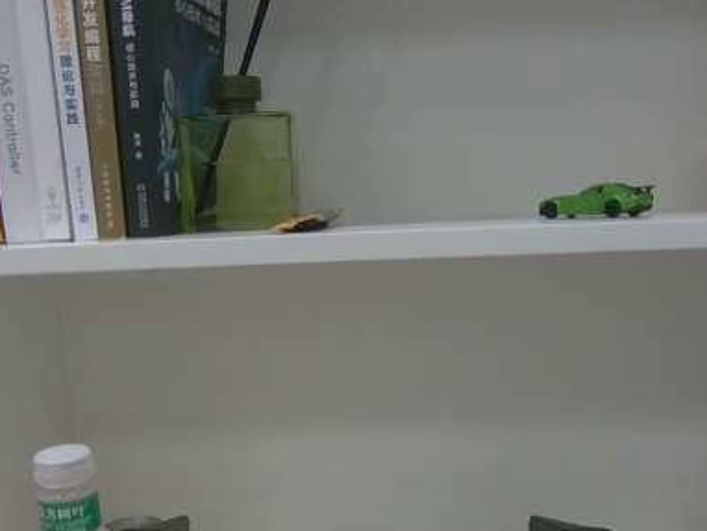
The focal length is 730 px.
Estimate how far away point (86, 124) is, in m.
0.506
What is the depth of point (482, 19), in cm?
65.2
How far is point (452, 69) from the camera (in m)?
0.663
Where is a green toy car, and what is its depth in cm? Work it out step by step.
Location: (598, 198)
Edges: (539, 202), (653, 198)
Span in pixels = sqrt((653 - 539)^2 + (202 - 198)^2) = 114 px
Actual span: about 8.2 cm
Depth = focal length * actual span / span in pixels = 730 * 8.2 / 114 = 52.5 cm
